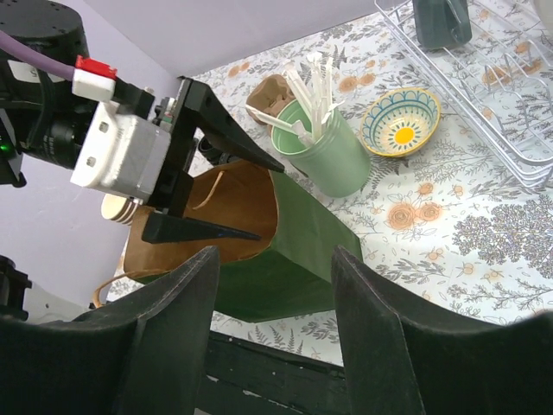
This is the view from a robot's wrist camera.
What's the depth of the surface at (14, 325) in this frame? Roughly is fine.
Answer:
It's 40 millimeters away.
Checking: how far is the surface at (22, 350) from the surface at (365, 145)? Roughly is fine.
Answer:
Just about 609 millimeters.
Give the depth of the surface at (384, 117) relative to the camera. Roughly is fine.
Answer:
I'd say 576 millimeters.
Is it the surface at (22, 350) or the surface at (365, 145) that's farther from the camera?
Answer:
The surface at (365, 145) is further away.
Check if the surface at (384, 64) is closer to camera than the surface at (490, 277). Write 1 for yes and 0 for no.
Answer:
0
Where along the depth axis is the surface at (18, 15), counting from the camera? Roughly is fine.
Answer:
The camera is 207 millimeters from the surface at (18, 15).
what is distance between the surface at (384, 64) and the surface at (384, 117)
Roughly is fine.
Answer:
Estimated: 150 millimeters.
